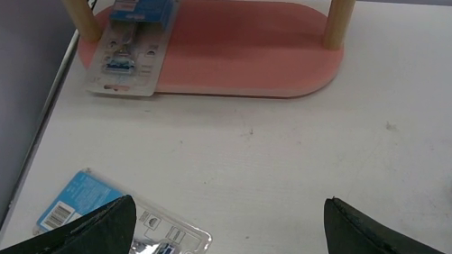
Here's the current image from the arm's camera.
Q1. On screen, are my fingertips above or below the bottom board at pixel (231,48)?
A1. Below.

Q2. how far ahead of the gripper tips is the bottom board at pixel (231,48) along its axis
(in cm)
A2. 37.6 centimetres.

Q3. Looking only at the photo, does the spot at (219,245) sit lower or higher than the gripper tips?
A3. Lower.

